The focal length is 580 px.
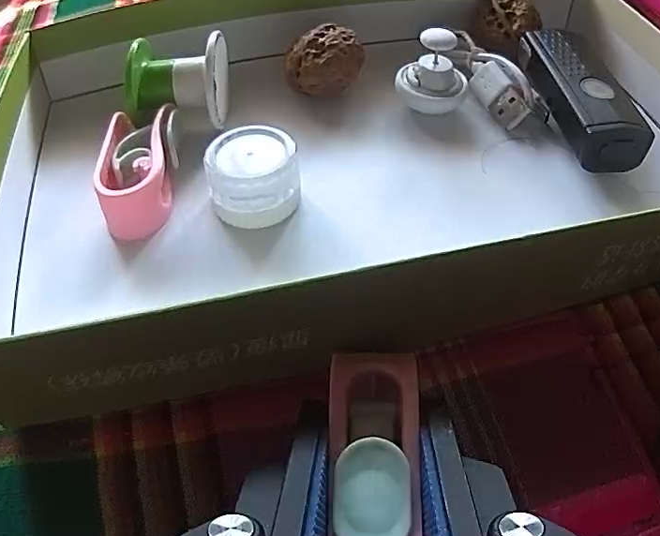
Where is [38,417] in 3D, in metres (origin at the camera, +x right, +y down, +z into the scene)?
(-0.071, 0.036, 0.124)

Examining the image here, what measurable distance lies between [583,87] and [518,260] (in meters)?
0.096

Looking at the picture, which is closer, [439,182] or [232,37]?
[439,182]

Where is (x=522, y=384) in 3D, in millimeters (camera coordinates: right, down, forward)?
(48, 29, 137)

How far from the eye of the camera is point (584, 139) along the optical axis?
17.1 cm

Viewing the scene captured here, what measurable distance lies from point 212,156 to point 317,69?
0.056 meters

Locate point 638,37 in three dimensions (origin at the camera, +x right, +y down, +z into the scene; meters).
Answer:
(0.125, -0.095, 0.199)

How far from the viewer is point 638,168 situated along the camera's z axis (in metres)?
0.185

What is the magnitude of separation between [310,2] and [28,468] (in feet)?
0.619

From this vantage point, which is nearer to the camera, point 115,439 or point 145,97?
point 115,439

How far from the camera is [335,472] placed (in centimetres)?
10.2

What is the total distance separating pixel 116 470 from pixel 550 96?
183 millimetres

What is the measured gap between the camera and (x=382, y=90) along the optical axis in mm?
211

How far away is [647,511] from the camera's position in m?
0.114

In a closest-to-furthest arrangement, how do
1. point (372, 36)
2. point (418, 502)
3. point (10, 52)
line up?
point (418, 502) → point (372, 36) → point (10, 52)

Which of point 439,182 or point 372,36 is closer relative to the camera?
point 439,182

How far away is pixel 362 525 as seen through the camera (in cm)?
9.8

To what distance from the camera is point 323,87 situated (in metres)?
0.197

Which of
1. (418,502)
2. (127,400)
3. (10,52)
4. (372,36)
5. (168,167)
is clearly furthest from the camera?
(10,52)

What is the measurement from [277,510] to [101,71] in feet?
0.619

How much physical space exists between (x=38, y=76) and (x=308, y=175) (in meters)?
0.118

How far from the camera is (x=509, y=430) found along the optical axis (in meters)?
0.130

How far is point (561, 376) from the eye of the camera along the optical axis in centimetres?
13.8
